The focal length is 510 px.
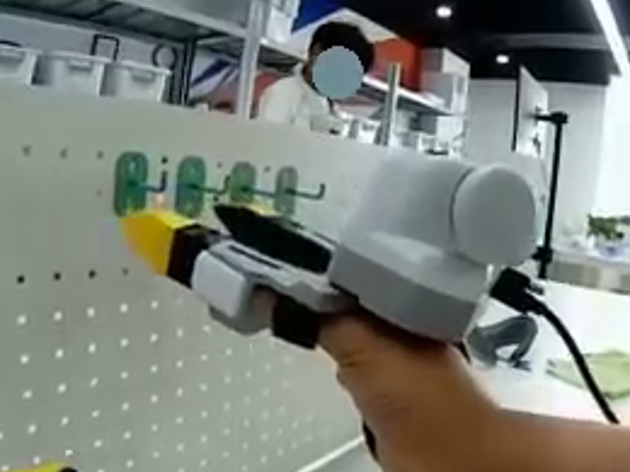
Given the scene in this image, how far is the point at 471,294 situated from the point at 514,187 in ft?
0.15

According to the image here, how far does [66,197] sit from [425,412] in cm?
24.3

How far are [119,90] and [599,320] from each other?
214.3 cm

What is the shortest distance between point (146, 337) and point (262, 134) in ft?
0.61

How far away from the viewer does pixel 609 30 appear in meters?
3.57

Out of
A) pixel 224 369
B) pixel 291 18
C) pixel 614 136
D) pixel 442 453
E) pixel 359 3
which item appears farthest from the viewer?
pixel 614 136

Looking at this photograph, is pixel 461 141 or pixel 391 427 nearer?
pixel 391 427

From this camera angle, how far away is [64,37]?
2.42 metres

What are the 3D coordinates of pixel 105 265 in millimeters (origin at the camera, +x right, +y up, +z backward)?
(-141, -20, -324)

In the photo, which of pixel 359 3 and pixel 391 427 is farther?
pixel 359 3

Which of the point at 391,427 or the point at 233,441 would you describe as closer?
the point at 391,427

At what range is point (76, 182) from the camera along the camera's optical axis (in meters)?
0.30

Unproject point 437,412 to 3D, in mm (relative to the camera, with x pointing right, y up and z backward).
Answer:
(48, -70, -191)

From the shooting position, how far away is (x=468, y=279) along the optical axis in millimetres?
193

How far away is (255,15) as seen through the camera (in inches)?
104.45

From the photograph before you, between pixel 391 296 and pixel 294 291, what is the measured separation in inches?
1.62

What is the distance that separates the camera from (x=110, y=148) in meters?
0.31

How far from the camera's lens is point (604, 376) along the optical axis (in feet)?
2.85

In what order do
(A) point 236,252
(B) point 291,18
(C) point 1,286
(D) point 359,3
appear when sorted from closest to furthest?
(A) point 236,252 → (C) point 1,286 → (B) point 291,18 → (D) point 359,3

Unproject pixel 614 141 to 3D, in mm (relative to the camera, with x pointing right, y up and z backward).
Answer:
(3275, 1041, -4887)

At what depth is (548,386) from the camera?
84.1 centimetres

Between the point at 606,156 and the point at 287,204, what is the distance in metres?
5.58

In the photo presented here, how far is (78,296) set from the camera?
12.25 inches
